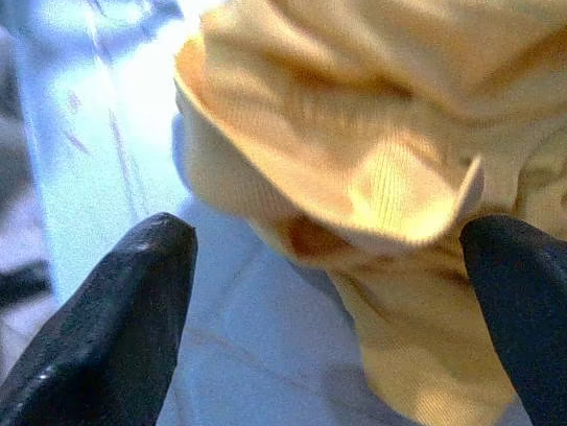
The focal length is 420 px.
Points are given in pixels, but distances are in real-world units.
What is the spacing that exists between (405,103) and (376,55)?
1.4cm

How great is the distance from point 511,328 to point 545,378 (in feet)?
0.038

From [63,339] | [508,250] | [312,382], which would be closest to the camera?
[63,339]

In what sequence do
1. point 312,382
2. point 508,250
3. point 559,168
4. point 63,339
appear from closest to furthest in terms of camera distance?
point 63,339
point 508,250
point 559,168
point 312,382

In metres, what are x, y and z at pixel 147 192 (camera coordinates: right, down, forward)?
(-0.055, -0.008, 0.175)

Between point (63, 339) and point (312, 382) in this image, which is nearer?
point (63, 339)

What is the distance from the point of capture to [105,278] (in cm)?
6.9

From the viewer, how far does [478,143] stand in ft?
0.320

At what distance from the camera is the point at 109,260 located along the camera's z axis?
73mm

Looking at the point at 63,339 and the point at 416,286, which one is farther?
the point at 416,286

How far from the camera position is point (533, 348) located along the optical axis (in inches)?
2.95

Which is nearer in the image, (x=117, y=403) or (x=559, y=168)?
(x=117, y=403)

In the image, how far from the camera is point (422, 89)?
96 millimetres

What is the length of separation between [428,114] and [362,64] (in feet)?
0.064

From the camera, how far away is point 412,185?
9.4 cm

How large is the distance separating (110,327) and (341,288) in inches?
3.01

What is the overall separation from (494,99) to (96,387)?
9.4 centimetres

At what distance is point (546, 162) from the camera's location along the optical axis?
106 mm

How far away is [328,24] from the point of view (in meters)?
0.097

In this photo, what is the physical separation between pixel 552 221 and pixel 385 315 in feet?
0.164

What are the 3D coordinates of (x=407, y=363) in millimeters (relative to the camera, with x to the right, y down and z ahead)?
(35, 43, 119)

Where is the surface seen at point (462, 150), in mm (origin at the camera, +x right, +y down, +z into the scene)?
(41, -14, 97)

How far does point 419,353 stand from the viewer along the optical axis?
11.7 centimetres
